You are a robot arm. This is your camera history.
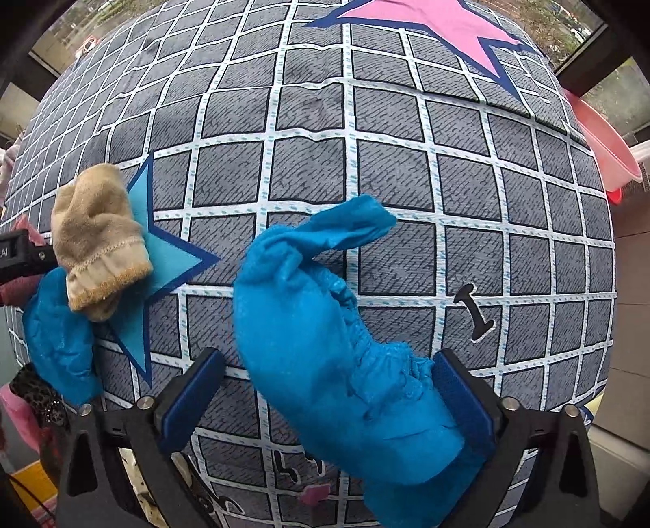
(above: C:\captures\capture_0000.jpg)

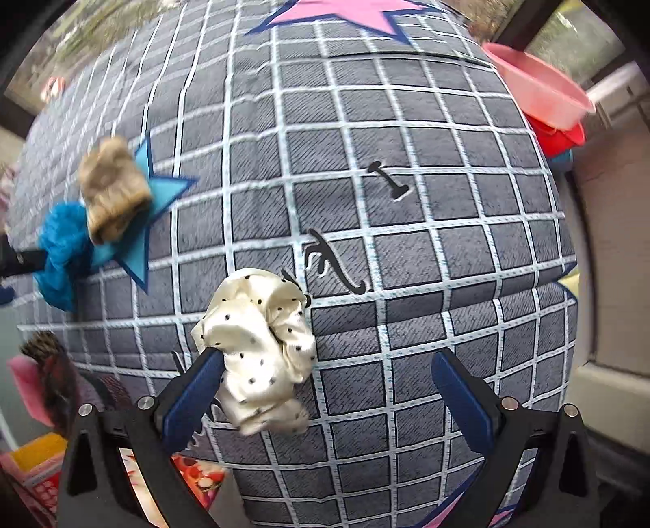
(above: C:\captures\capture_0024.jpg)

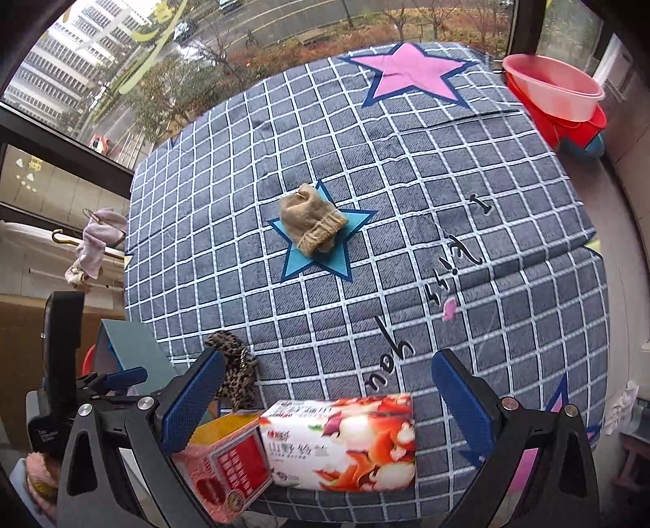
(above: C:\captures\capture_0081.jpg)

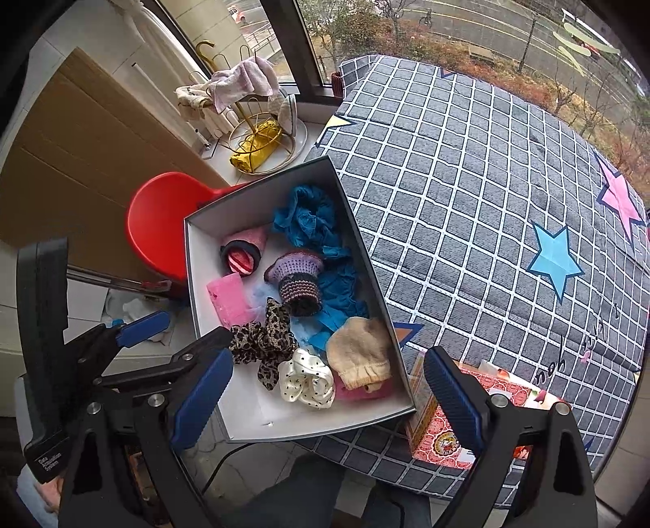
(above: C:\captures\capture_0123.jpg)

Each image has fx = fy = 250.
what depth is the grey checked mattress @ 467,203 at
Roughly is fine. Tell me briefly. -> Looks like 12 inches.
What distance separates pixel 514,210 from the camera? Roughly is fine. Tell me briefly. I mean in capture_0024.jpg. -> 6 inches, roughly.
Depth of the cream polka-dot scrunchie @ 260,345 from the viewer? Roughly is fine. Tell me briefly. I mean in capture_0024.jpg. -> About 4 inches from the camera.
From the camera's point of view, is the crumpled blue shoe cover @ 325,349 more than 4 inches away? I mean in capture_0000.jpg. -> nope
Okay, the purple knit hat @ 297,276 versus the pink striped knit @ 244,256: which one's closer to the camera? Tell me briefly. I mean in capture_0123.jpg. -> The purple knit hat is in front.
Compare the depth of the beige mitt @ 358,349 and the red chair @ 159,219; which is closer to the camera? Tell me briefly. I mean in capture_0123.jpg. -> The beige mitt is closer.
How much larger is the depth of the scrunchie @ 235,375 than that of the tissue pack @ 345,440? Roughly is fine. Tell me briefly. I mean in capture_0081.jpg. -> by 3 inches
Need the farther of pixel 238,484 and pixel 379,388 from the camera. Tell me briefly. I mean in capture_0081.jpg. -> It would be pixel 379,388.
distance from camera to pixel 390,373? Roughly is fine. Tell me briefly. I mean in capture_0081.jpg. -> Around 10 inches.
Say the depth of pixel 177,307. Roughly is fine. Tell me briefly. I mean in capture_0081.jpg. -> 13 inches from the camera.
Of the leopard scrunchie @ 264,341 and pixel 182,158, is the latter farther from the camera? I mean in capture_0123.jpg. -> yep
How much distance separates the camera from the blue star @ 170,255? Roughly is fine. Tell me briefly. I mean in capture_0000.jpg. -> Approximately 4 inches.
